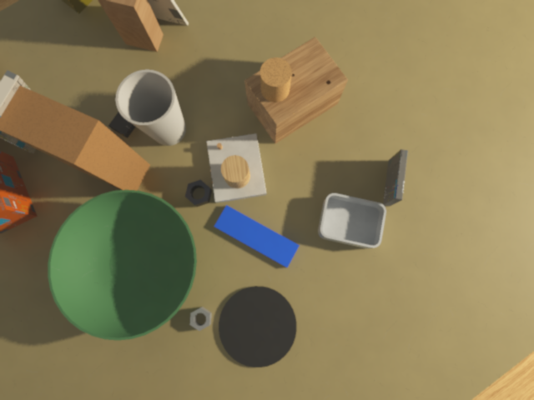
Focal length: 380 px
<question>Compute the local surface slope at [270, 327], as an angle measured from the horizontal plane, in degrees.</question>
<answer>approx. 0°</answer>
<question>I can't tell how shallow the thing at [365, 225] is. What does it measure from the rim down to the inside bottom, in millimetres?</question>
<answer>approx. 22 millimeters</answer>
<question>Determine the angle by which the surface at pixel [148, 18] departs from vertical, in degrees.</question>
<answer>approx. 0°</answer>
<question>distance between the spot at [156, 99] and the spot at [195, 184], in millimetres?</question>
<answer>approx. 127 millimeters</answer>
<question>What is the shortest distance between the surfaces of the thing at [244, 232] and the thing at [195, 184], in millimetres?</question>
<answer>approx. 24 millimeters</answer>
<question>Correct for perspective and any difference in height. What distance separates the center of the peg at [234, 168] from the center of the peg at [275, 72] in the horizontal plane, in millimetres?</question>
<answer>approx. 114 millimeters</answer>
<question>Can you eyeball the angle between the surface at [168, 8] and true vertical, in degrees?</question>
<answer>approx. 13°</answer>
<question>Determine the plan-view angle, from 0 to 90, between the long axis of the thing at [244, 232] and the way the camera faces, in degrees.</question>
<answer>approx. 60°</answer>
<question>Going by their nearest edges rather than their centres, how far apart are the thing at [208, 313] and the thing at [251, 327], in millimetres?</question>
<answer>approx. 11 millimeters</answer>
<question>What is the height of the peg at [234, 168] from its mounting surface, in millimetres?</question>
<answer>approx. 42 millimeters</answer>
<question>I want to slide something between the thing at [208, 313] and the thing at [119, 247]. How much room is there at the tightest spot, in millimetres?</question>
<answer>approx. 27 millimeters</answer>
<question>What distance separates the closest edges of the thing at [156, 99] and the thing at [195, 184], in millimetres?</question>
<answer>approx. 66 millimeters</answer>
